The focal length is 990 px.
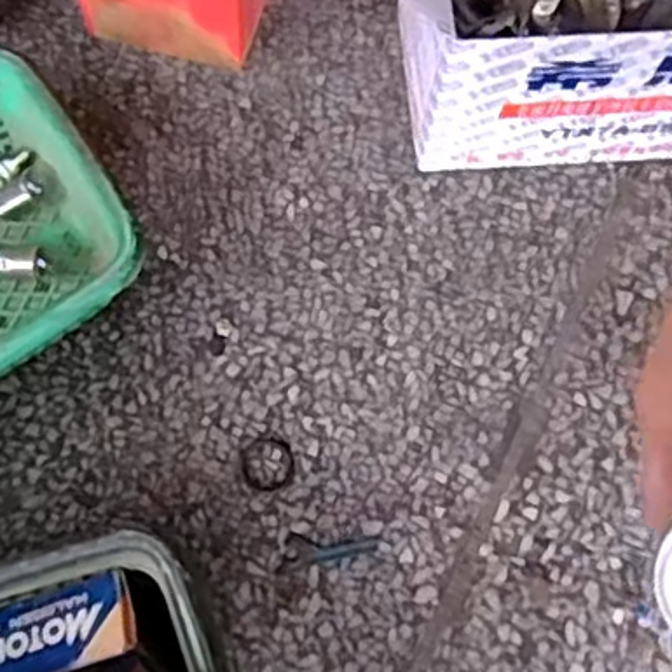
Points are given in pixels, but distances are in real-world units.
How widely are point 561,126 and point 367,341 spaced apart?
0.119 meters

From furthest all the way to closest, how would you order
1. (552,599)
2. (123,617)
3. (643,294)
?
(643,294) > (552,599) > (123,617)

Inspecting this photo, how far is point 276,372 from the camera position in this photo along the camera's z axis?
414 mm

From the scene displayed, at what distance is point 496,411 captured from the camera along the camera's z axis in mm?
414

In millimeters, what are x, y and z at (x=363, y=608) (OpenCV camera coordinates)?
(10, 101, 388)

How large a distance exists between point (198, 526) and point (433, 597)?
9.3cm

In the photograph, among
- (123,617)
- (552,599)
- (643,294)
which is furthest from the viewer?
(643,294)

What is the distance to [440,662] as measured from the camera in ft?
1.260

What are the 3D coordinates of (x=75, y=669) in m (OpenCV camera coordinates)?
(-0.081, 0.103, 0.315)

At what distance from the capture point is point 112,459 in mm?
399

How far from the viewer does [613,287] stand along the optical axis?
0.434 m

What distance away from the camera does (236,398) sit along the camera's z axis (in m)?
0.410

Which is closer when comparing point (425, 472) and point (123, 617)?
point (123, 617)

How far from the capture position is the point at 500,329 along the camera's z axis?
1.393 feet

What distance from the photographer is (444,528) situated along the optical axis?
399 mm

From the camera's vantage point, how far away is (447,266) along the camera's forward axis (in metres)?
0.432

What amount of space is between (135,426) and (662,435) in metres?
0.268

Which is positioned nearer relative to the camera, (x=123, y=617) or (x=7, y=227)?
(x=123, y=617)

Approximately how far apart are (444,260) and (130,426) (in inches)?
5.90

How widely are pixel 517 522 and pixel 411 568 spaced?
0.045m

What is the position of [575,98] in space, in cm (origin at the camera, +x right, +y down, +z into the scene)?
(9.3, -9.3, 39.1)

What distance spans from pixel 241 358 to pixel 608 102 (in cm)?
17.9
